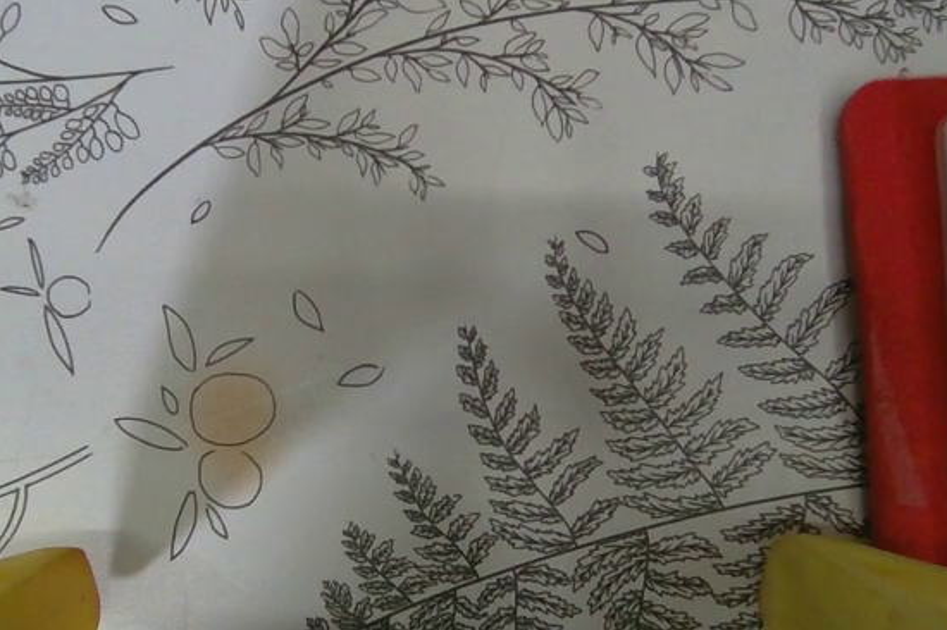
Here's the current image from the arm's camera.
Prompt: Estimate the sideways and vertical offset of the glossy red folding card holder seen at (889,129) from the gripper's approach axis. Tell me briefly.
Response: The gripper should go 6.5 cm right and 5.6 cm up.

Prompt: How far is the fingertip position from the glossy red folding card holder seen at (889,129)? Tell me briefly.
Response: The gap is 9.0 cm.

